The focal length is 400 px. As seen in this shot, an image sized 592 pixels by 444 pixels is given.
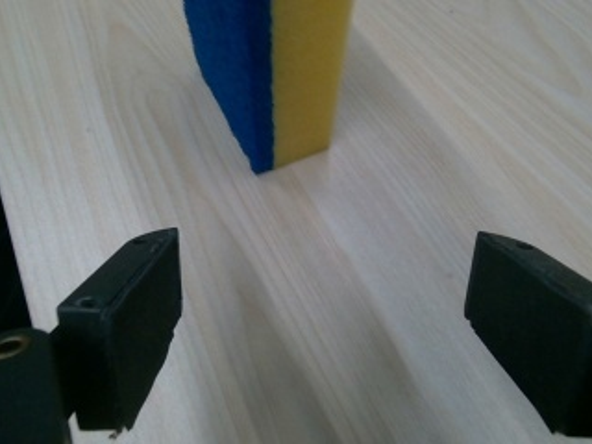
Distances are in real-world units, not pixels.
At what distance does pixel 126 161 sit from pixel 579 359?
15.8 centimetres

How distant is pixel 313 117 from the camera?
0.146 metres

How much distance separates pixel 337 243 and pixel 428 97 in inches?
3.29

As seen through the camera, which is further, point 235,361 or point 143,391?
point 235,361

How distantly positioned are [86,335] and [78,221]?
103 millimetres

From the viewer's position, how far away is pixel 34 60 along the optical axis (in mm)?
187

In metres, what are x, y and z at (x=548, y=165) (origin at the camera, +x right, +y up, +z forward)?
(0.103, 0.023, 0.166)

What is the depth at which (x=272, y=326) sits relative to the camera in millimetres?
135

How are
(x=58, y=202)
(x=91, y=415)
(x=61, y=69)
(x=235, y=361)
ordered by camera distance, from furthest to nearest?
(x=61, y=69) → (x=58, y=202) → (x=235, y=361) → (x=91, y=415)

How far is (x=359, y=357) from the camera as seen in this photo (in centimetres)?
13.1

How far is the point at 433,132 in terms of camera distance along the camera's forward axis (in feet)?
0.565

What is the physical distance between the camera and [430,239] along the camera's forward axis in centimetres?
15.0

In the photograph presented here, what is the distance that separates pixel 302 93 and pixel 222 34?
3.1 centimetres

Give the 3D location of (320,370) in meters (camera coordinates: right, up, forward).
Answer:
(0.008, -0.048, 0.129)

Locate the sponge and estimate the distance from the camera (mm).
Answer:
(272, 74), 121 mm

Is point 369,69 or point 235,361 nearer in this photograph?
point 235,361

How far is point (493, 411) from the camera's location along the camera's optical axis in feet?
0.411

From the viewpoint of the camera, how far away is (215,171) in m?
0.161
